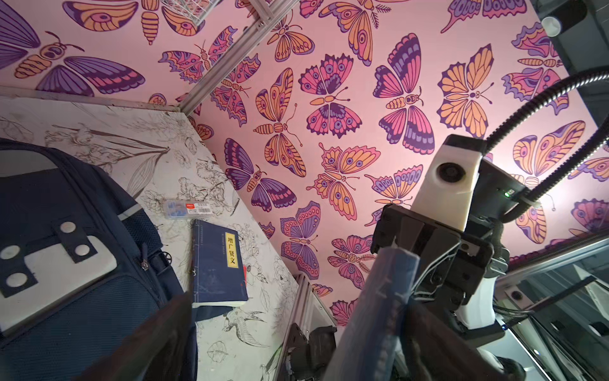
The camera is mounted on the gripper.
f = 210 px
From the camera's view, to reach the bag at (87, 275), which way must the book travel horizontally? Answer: left
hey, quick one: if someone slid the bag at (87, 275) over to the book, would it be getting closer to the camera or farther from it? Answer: farther
